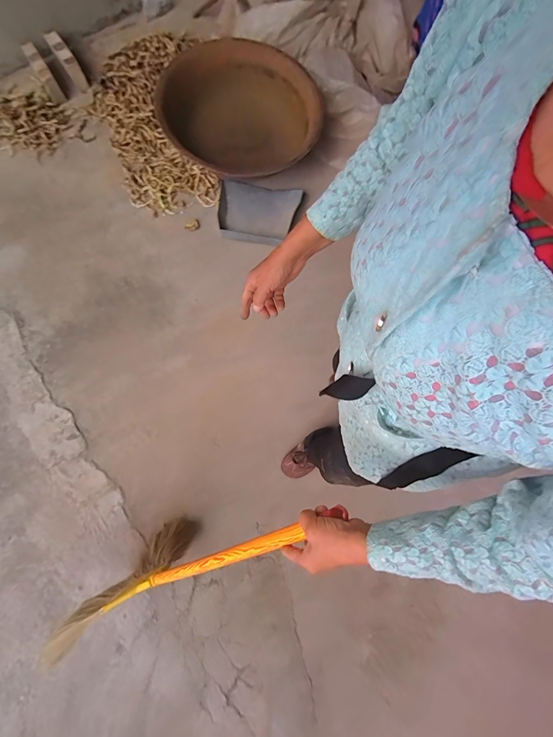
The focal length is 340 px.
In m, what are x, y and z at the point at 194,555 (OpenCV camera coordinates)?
(-0.259, 0.593, 1.070)

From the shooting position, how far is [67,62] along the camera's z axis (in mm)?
1388

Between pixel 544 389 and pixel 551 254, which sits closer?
pixel 551 254

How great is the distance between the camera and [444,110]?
0.213 m

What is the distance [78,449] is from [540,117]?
4.403 feet

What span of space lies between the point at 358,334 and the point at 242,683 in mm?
1195

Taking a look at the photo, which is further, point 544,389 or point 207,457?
point 207,457

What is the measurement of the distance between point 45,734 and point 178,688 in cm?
38.8

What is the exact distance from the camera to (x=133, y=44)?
1465mm

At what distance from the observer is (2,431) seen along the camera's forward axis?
3.822ft

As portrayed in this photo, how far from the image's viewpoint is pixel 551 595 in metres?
0.290

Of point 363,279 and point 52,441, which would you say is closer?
point 363,279

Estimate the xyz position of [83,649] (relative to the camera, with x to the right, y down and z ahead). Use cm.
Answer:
(-58.4, 85.2, 102.2)

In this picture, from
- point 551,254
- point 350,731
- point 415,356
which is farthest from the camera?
point 350,731

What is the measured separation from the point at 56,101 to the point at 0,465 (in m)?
1.435

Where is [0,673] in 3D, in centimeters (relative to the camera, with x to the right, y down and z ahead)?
(-82.9, 91.7, 101.4)

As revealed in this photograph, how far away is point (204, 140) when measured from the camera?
1.280 meters

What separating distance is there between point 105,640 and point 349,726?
0.783 m

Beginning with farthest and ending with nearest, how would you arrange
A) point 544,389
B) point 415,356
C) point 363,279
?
1. point 363,279
2. point 415,356
3. point 544,389

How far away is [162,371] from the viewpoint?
125.2 centimetres

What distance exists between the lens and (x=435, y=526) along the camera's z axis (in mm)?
354

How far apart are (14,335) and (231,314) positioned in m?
0.782

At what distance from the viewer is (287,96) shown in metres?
1.400
